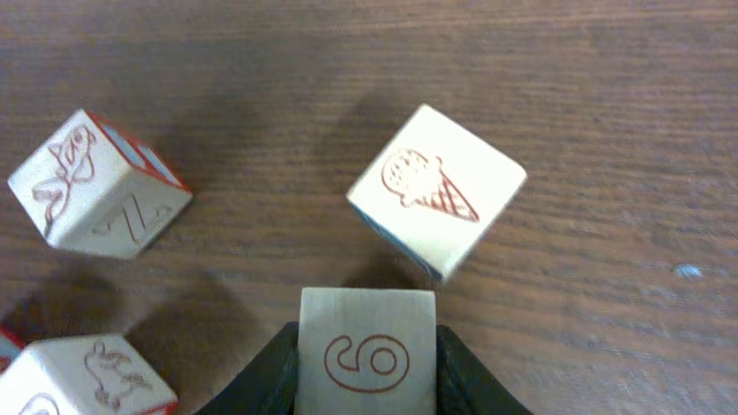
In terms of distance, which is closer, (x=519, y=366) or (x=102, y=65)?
(x=519, y=366)

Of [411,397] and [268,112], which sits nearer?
[411,397]

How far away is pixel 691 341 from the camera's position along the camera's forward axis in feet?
0.318

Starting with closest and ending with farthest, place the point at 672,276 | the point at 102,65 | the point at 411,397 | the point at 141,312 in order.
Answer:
1. the point at 411,397
2. the point at 672,276
3. the point at 141,312
4. the point at 102,65

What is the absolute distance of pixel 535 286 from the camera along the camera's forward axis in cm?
10.7

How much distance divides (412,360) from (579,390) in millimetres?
53

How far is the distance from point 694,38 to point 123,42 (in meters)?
0.215

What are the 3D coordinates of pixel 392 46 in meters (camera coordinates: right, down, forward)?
(0.010, -0.059, 0.137)

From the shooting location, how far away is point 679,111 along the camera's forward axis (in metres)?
0.113

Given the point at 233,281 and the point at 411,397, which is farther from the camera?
the point at 233,281

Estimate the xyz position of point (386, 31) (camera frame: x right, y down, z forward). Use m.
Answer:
(0.008, -0.065, 0.139)

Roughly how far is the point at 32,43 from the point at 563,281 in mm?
240

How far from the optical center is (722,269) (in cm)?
10.0

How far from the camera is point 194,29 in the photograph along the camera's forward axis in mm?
156

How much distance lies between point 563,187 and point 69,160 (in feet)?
0.479

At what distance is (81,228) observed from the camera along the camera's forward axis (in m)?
0.106

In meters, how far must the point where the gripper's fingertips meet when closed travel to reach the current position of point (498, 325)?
0.039

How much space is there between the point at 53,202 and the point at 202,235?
42 millimetres

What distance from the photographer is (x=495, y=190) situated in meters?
0.085

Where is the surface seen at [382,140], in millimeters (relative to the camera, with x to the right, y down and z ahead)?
(6, -23, 128)

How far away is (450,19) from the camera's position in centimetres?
13.6

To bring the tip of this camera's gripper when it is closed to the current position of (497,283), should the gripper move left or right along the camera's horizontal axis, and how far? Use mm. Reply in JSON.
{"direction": "right", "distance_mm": 39}

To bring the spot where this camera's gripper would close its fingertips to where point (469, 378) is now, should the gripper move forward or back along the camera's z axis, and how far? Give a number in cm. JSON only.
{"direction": "back", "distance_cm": 2.9}

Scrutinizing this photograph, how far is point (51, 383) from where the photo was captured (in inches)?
3.53

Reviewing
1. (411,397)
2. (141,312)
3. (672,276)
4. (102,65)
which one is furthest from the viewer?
(102,65)

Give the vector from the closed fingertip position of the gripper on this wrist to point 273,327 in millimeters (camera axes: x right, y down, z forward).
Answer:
(-28, 3, 21)
